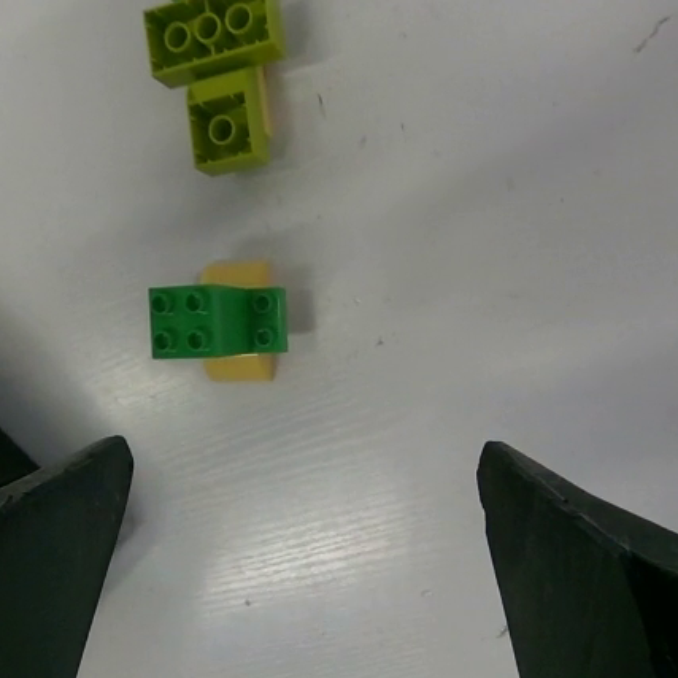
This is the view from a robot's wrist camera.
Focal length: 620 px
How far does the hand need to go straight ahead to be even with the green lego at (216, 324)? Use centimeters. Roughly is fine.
roughly 11 centimeters

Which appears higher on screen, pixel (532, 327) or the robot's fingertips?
pixel (532, 327)

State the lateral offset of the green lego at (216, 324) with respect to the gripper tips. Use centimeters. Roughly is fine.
left 4 centimeters

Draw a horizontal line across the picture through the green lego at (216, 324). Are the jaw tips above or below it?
below

